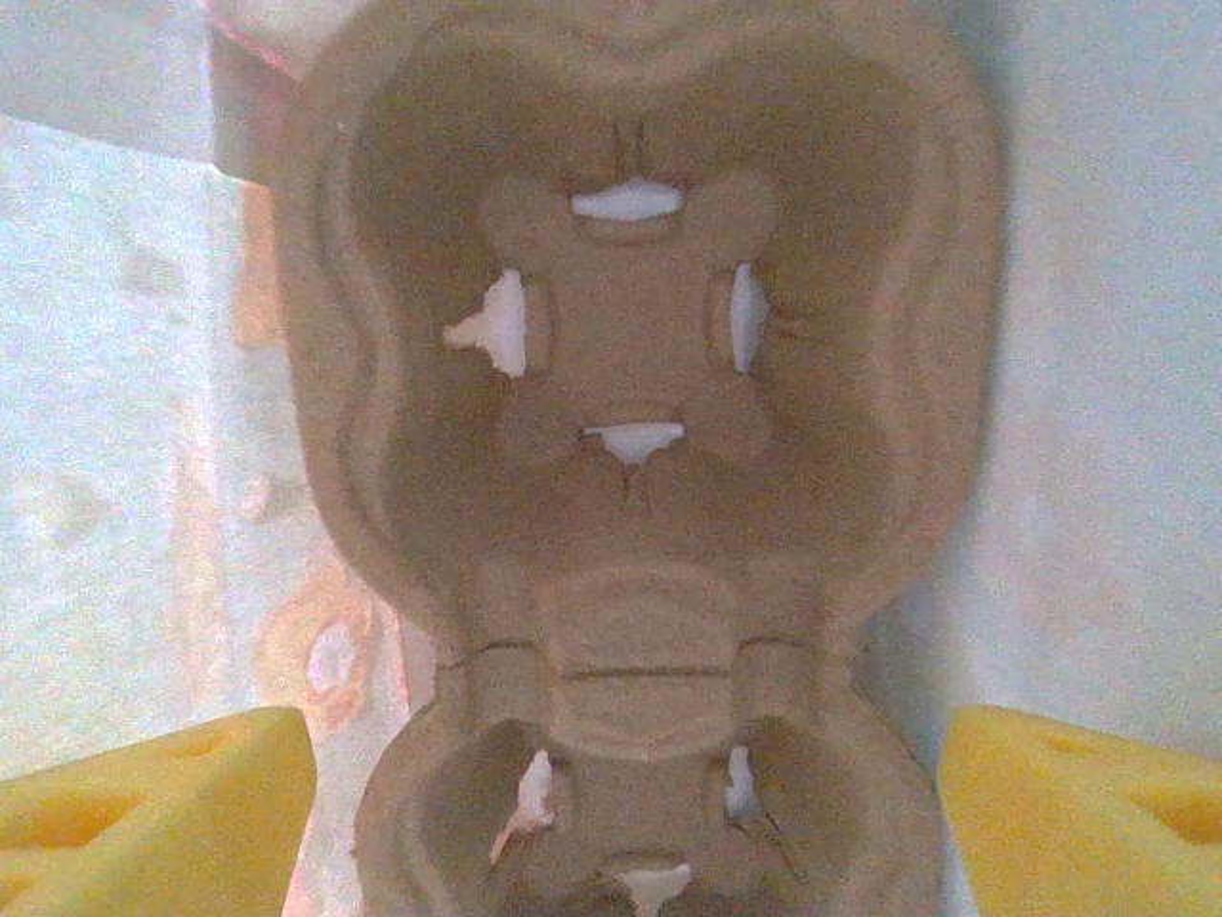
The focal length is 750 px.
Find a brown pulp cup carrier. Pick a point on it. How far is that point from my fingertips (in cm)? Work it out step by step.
Where the fingertips would meet: pixel (624, 743), depth ≈ 9.3 cm
Brown pulp cup carrier: pixel (631, 621), depth ≈ 11.6 cm
Forward = object depth − fingertip depth = 11.6 − 9.3 = 2.3 cm
Right of the fingertips ≈ 0.1 cm
Down from the fingertips ≈ -1.1 cm
Straight-line distance = √(forward² + right² + down²) = √(2.3² + 0.1² + (-1.1)²) = 2.6 cm
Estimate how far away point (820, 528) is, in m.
0.12
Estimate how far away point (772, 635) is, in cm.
12.0
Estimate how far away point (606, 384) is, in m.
0.15
